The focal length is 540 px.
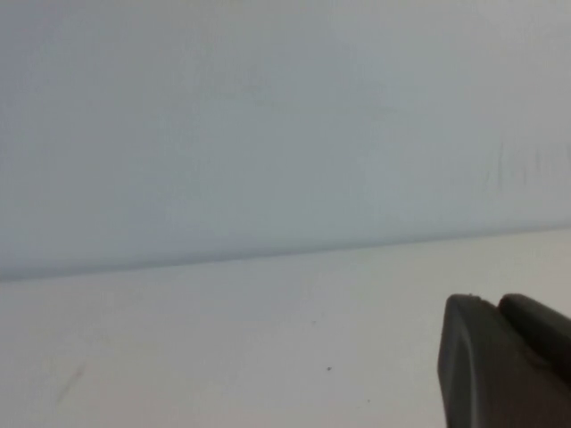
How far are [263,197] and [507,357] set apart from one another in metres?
0.681

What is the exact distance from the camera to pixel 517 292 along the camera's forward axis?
1.966ft

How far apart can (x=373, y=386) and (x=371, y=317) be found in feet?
0.392

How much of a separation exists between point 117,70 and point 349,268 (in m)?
0.394

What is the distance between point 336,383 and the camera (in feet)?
1.615

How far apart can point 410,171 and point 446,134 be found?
0.066m

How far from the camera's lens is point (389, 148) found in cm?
71.3

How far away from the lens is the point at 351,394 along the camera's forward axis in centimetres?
47.6

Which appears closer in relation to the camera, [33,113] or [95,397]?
[95,397]

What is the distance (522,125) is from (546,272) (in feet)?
0.641

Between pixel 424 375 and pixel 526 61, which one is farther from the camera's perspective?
pixel 526 61

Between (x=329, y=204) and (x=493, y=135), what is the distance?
9.10 inches

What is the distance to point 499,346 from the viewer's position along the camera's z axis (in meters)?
0.082

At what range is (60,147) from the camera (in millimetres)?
738

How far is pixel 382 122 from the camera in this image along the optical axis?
69.8 centimetres

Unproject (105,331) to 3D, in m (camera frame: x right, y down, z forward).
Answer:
(-0.216, 0.135, 0.664)

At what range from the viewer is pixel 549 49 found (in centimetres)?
65.8

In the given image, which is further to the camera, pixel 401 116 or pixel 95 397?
pixel 401 116

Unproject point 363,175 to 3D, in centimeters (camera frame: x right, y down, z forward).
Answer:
(11.1, -6.3, 73.1)

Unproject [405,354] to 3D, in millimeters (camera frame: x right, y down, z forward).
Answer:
(118, 128, 519)

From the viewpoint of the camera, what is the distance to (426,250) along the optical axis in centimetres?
74.2
